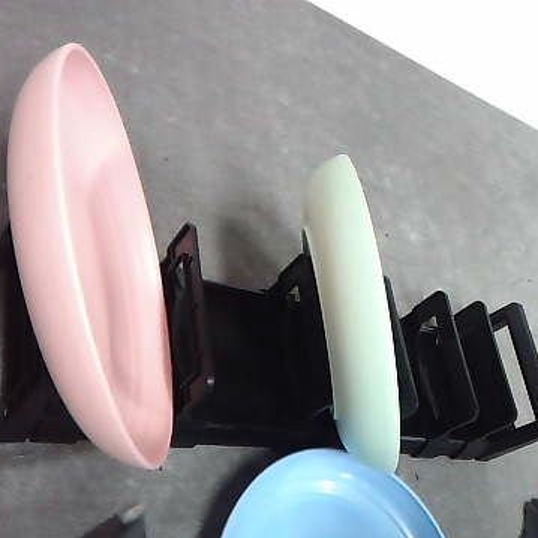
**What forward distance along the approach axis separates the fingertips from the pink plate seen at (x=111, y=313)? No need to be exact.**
28 cm

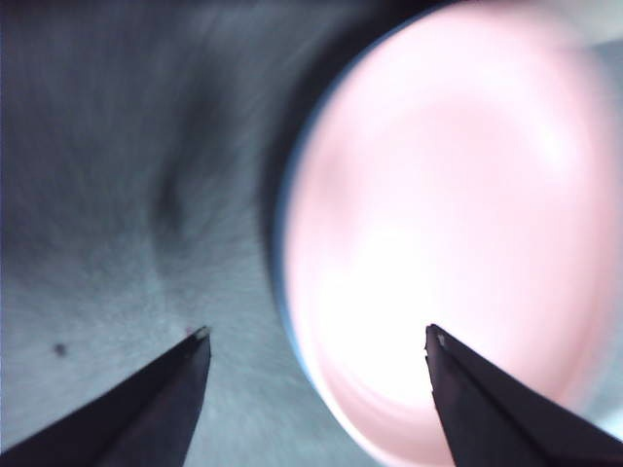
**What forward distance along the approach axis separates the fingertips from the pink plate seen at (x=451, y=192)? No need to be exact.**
11 cm

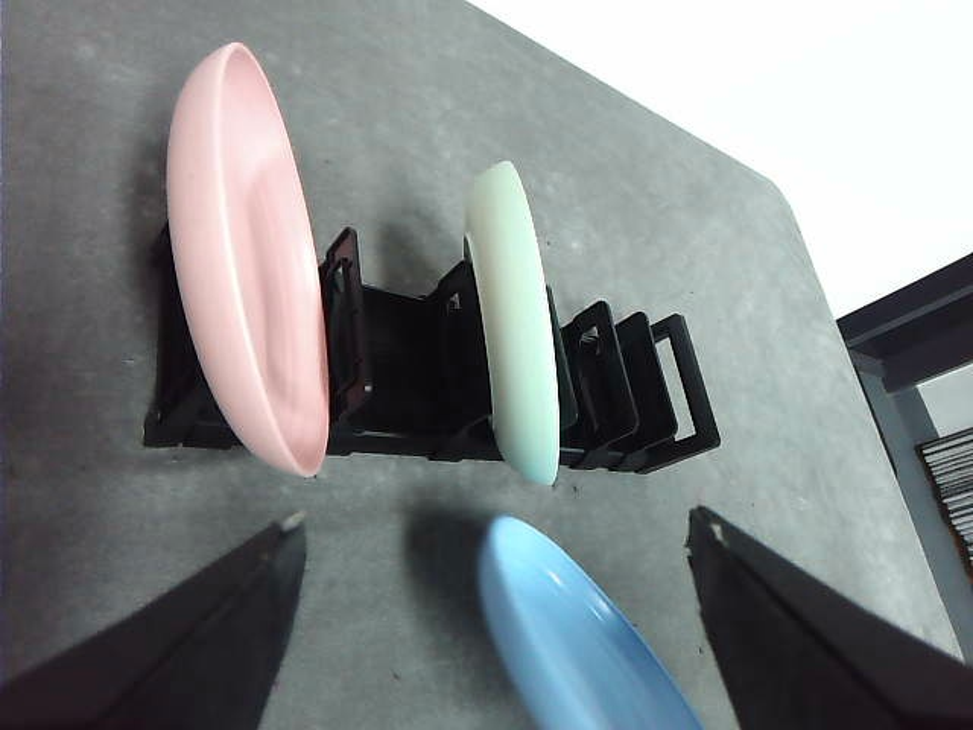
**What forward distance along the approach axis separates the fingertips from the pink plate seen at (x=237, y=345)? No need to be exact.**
13 cm

